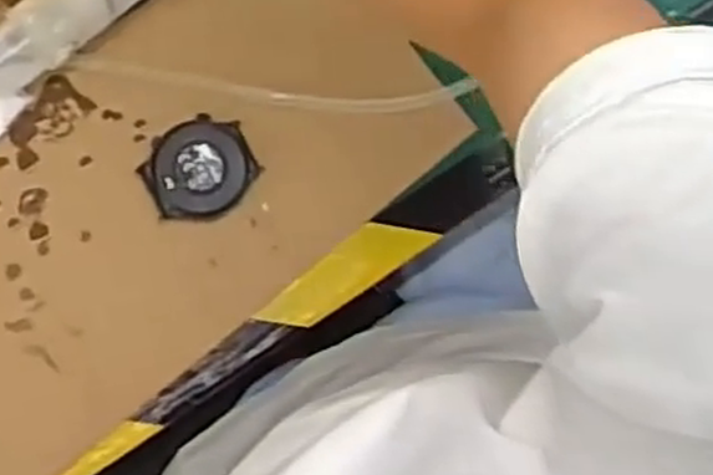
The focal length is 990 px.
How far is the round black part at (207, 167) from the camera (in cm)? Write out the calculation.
Edge pixels: (150, 194), (248, 145)
Physical size ≈ 4.9 cm
Size in the image = √((248 − 150)² + (194 − 145)²) = 110 px
Depth = focal length × physical size / size in the image = 990 × 4.9 / 110 = 44.1 cm
